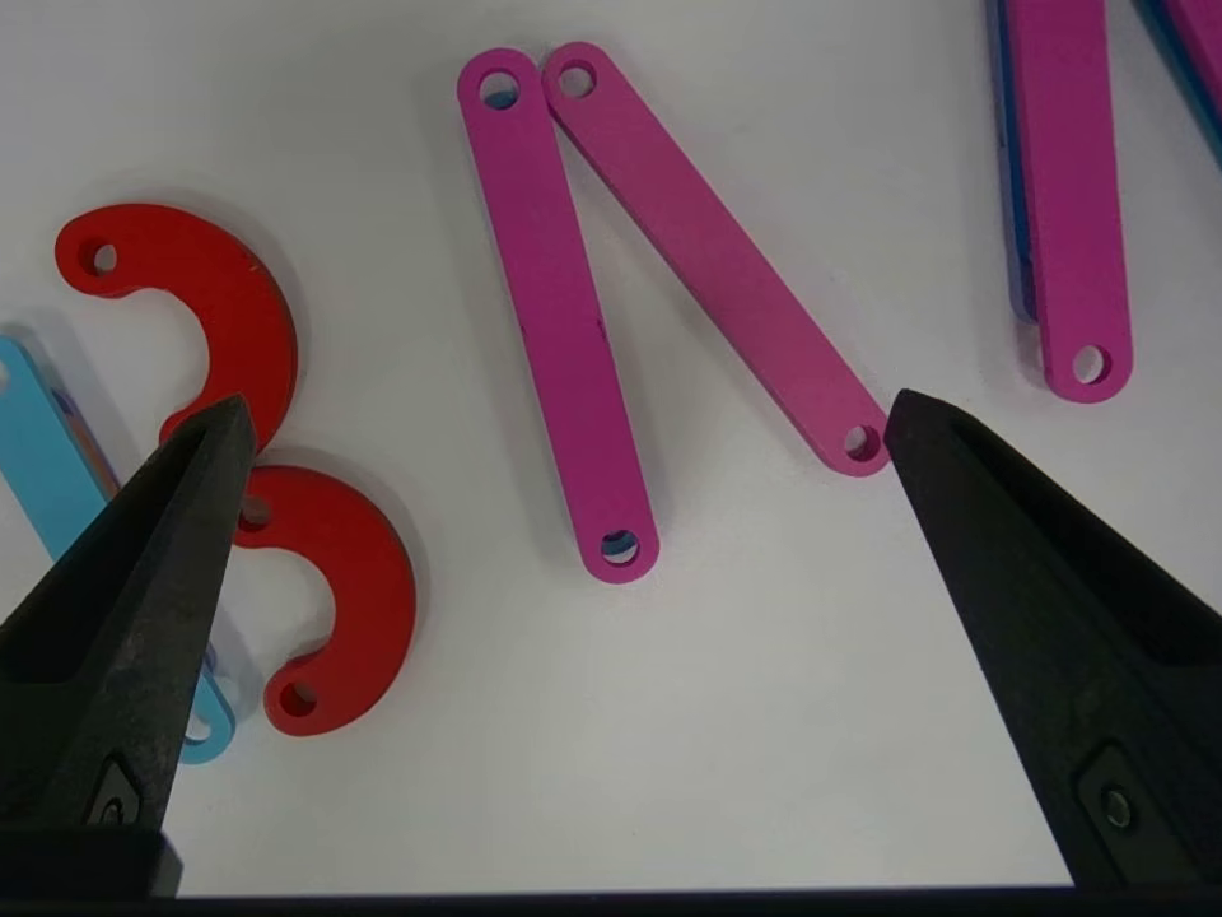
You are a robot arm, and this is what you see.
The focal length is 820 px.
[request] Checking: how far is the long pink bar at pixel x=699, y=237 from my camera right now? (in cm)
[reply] 19.8 centimetres.
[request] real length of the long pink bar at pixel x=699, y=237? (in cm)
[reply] 12.8 centimetres.
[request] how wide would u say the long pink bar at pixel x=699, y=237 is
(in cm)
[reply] 1.9 centimetres.
